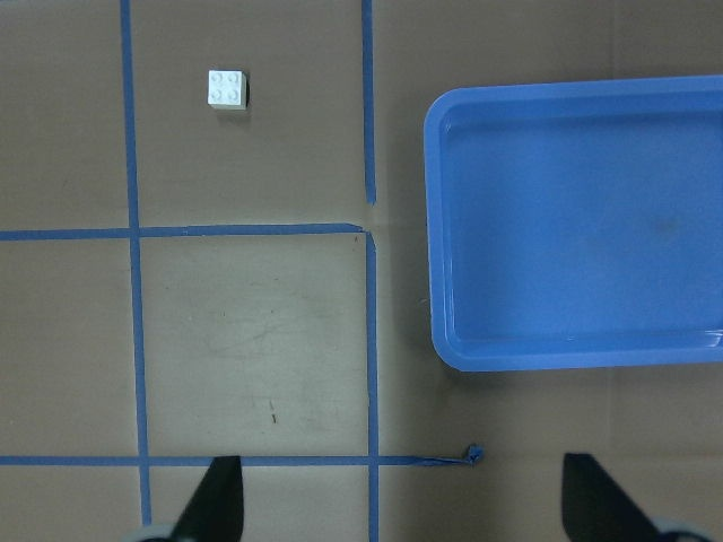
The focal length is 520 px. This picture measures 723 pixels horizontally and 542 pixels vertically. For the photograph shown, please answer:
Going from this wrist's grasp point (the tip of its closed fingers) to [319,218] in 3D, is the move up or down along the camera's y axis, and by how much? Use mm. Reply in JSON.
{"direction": "up", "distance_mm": 111}

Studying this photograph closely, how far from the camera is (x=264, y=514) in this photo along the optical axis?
0.547 m

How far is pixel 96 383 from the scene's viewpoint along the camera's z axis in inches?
21.40

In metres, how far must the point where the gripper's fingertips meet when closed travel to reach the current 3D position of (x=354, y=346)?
0.373

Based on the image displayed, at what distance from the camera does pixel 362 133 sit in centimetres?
51.9

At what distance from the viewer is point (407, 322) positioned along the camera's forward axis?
1.737 feet

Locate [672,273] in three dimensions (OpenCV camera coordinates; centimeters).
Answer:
(30.3, 0.4, 51.6)

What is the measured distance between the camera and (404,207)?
522 millimetres

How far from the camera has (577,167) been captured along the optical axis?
1.682 ft

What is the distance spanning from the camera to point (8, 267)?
1.767 feet

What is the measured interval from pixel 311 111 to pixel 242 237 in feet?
0.473

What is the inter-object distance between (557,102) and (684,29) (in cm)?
14.9

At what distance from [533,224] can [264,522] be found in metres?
0.414

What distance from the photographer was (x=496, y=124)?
1.681ft

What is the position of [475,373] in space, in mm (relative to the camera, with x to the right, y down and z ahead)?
(110, 104, 529)

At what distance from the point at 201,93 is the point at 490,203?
0.309 metres

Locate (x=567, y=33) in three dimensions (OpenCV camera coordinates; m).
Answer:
(0.195, -0.230, 0.506)

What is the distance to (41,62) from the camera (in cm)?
52.4

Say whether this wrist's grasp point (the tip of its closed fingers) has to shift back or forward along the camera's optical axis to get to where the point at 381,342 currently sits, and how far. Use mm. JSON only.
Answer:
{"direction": "forward", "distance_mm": 371}

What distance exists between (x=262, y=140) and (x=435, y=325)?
250 millimetres

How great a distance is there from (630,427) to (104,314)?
21.66 inches

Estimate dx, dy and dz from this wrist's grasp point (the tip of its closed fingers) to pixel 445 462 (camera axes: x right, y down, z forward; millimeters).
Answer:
(69, 139, 376)
